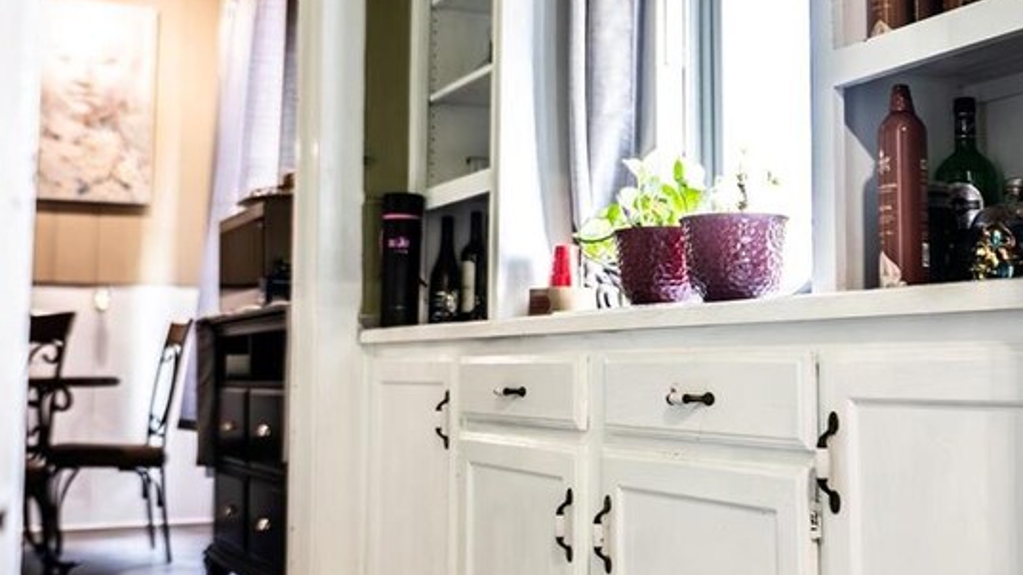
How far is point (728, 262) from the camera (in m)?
1.97
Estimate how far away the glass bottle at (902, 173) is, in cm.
164.9
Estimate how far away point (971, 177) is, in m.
1.73
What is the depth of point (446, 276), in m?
3.10
